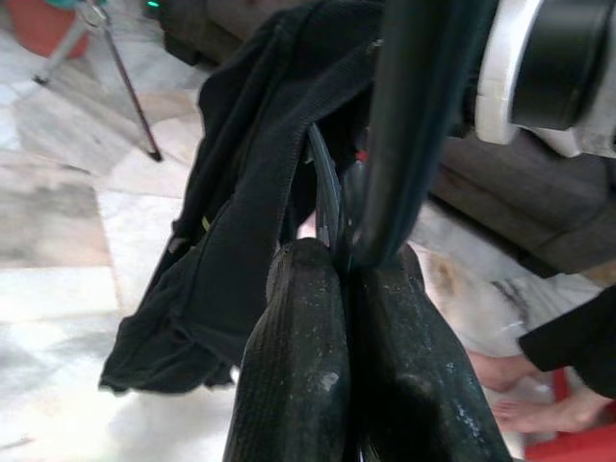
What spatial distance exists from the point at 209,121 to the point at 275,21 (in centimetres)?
8.9

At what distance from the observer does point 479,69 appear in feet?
0.487

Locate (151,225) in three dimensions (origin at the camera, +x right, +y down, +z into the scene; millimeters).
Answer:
(-411, -6, 989)

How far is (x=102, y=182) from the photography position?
100.2 cm

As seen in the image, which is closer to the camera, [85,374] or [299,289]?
[299,289]

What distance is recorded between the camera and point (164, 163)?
1.123m

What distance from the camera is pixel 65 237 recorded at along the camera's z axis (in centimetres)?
88.3

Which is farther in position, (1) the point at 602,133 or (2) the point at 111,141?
(2) the point at 111,141

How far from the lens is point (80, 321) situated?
0.796 m

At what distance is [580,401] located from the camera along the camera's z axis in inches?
37.28

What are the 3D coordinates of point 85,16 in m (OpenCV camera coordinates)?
(-0.529, -0.491, 0.898)

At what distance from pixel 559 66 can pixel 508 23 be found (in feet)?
0.078

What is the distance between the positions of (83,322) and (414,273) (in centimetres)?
89.7

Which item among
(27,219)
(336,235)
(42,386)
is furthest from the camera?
(27,219)

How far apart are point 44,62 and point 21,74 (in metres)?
0.095

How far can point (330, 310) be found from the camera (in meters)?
0.062

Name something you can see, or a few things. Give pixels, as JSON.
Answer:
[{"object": "hanger wire", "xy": [327, 198]}]

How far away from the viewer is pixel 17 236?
33.27 inches
